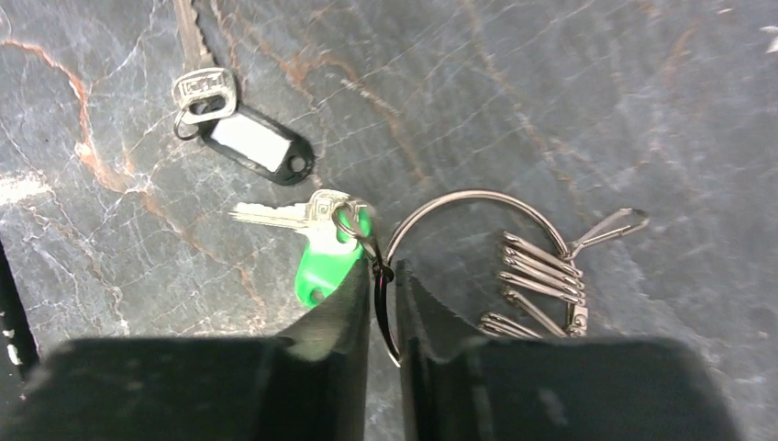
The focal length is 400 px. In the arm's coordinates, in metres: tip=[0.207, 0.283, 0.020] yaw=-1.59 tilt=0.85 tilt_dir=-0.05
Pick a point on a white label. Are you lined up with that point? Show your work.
White label: at (238, 133)
Going straight down, the gripper lands at: (381, 261)
Gap right in the picture ≈ -0.057 m
Gap up in the picture ≈ 0.051 m
Picture right, in the arm's axes = (cos(yaw), sin(yaw)) = (cos(-1.59), sin(-1.59)) = (-0.019, -1.000)
Picture up, in the arm's axes = (-sin(yaw), cos(yaw)) = (1.000, -0.019)
Move = gap right × picture right + gap up × picture up = -0.057 × (-0.019, -1.000) + 0.051 × (1.000, -0.019) = (0.052, 0.056) m
New position = tip + move = (0.207, 0.283) + (0.052, 0.056) = (0.259, 0.339) m
Length of the move = √(0.052² + 0.056²) = 0.076 m
Lined up (within 0.02 m)? 0.076 ≥ 0.02, so no
